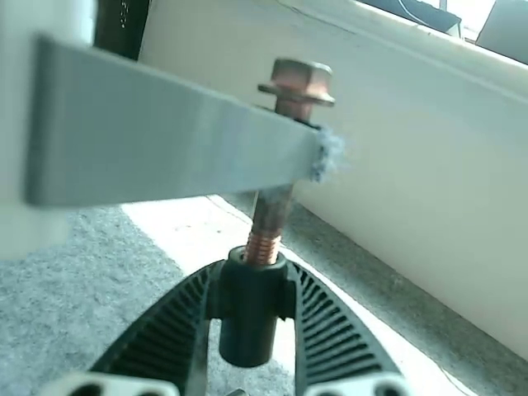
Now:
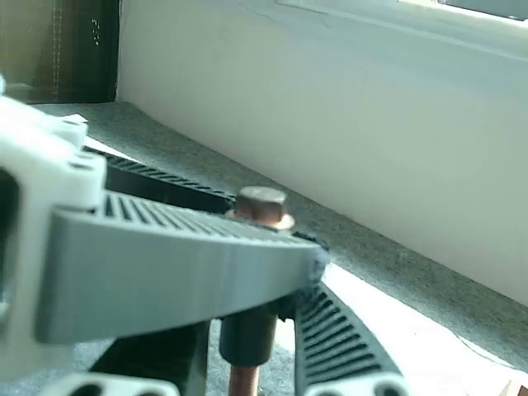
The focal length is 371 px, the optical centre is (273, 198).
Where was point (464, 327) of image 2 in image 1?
[449, 362]
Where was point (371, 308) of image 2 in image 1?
hidden
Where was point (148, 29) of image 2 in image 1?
[176, 20]
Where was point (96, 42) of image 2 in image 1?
[123, 25]
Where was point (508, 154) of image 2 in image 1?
[514, 198]
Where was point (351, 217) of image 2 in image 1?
[350, 236]
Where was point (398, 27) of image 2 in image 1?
[425, 59]
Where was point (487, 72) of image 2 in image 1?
[506, 115]
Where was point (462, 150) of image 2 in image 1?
[470, 187]
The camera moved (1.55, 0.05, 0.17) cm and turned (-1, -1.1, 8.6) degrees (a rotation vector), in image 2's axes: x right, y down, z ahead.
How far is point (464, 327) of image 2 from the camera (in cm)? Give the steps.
In image 1: (449, 362)
Lens distortion: small
With the camera's turn undone = (449, 362) rotated by (1, 1.1, -8.6) degrees = (479, 327)
Parallax in x = 479 - 464 = 15 px
Pixels from centre = 479 - 273 = 206 px
Depth = (focal length * move right - pixels from centre * move ahead) / parallax = (371 * 1.55 - 206 * 0.17) / 15 = (575.05 - 35.02) / 15 = 540.03 / 15 = 36.0 cm
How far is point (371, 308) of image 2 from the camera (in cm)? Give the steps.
In image 1: hidden, so can't triangulate
Estimated depth: about 35.3 cm
